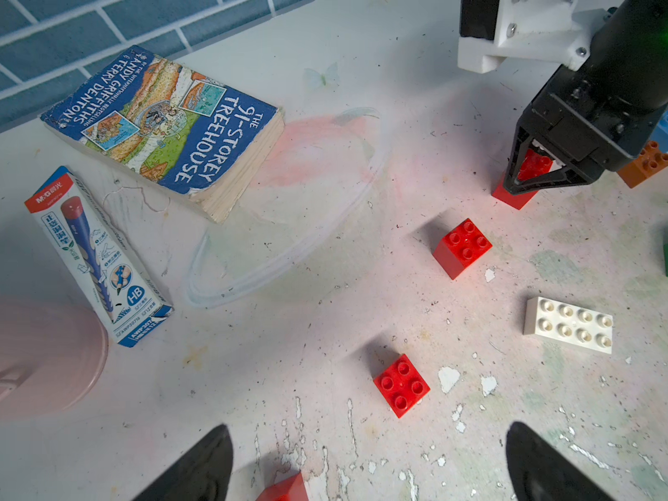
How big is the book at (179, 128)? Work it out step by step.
True span ≈ 20.0 cm
Edge pixels: (88, 79), (257, 170)
Span in pixels = √((257 - 88)² + (170 - 79)²) = 192 px
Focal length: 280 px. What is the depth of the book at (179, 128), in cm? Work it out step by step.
Depth = focal length · true span / span in pixels = 280 · 20.0 / 192 = 29.2 cm
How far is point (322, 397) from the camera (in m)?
0.246
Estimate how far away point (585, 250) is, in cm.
27.5
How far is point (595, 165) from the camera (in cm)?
17.1
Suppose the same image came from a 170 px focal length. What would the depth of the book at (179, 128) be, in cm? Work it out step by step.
Depth = focal length · true span / span in pixels = 170 · 20.0 / 192 = 17.7 cm
